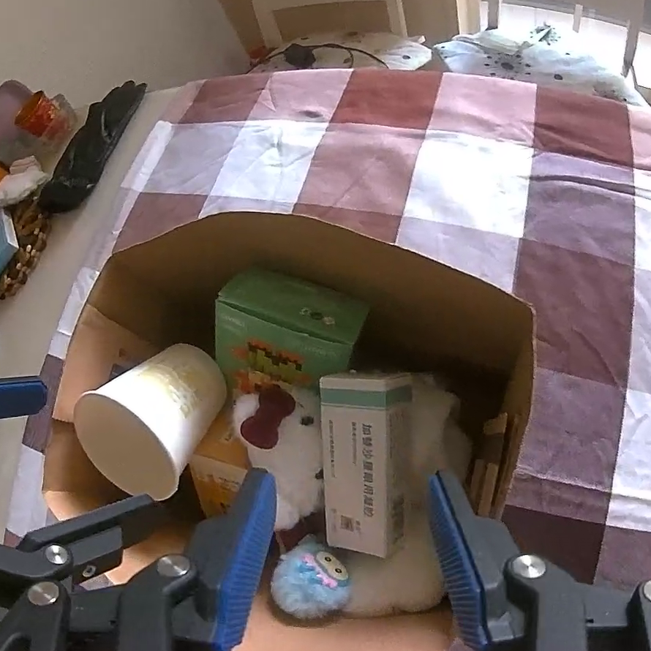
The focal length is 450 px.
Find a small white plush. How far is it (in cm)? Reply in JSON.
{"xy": [278, 421], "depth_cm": 21.5}
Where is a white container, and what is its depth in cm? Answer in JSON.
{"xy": [140, 428], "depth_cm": 19.6}
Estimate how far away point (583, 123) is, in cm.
35.2
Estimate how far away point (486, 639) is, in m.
0.06
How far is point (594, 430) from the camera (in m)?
0.29
